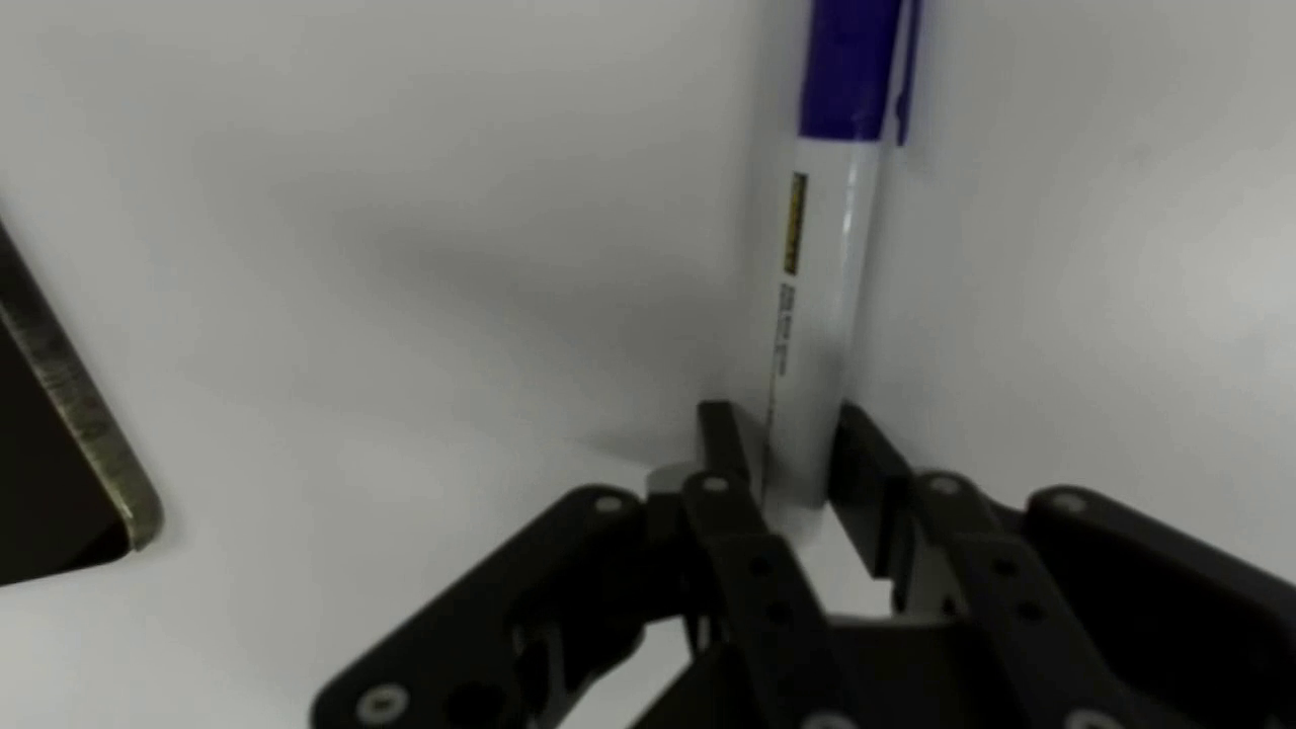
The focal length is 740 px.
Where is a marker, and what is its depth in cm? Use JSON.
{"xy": [798, 428], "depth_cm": 16.0}
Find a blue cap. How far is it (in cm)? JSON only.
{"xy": [830, 89], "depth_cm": 13.3}
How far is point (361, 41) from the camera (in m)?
0.141
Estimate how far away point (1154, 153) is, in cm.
14.8
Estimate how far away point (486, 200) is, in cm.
15.3
